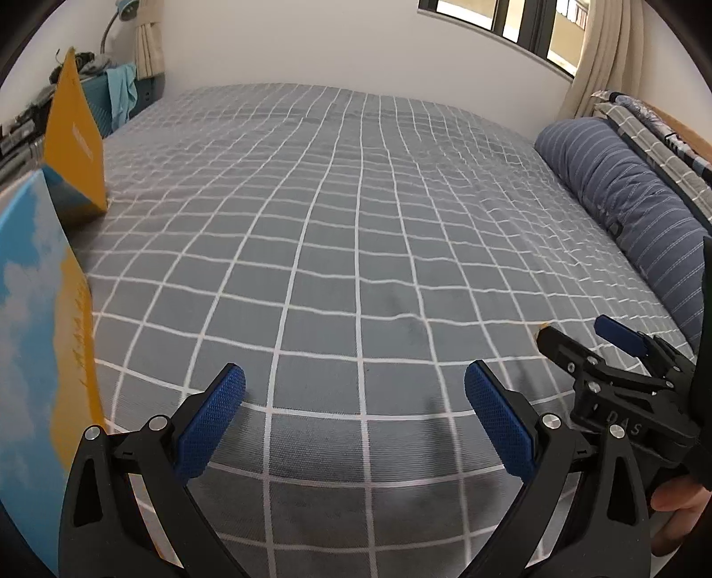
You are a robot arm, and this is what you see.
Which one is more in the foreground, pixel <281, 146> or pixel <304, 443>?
Pixel <304, 443>.
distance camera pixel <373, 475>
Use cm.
About 11.3 centimetres.
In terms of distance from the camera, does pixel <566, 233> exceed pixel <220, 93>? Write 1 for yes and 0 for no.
0
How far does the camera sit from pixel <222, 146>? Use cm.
About 42.2 centimetres.
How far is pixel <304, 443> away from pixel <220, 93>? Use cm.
About 101.2 centimetres.
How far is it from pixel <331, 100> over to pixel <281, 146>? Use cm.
About 40.5 centimetres.
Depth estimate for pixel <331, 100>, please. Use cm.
About 67.9 centimetres.
